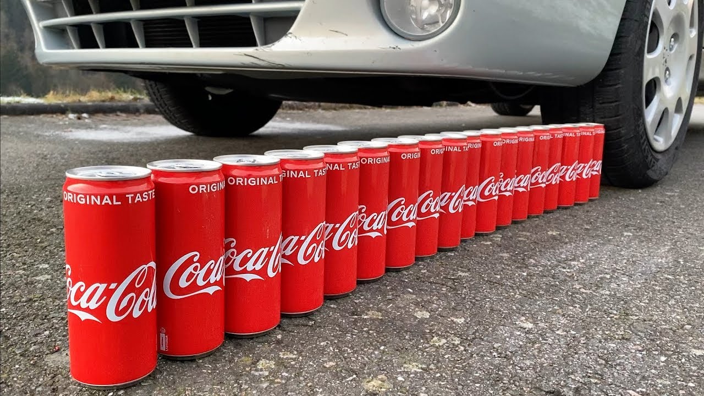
Query: Check whether the distance from the camera to the coca-cola logo at (120, 298) is below 0.4 meters. (yes/no)
Result: No.
Query: How much distance separates the camera from the silver can lid at (108, 172)?
Result: 0.524 meters from the camera.
Query: Let me know the depth of the point at (155, 260).
Result: The camera is 0.543 meters from the point at (155, 260).
Query: The red aluminum can at (110, 274) and the silver can lid at (108, 172): distance?
Result: Roughly 0.067 meters in a straight line.
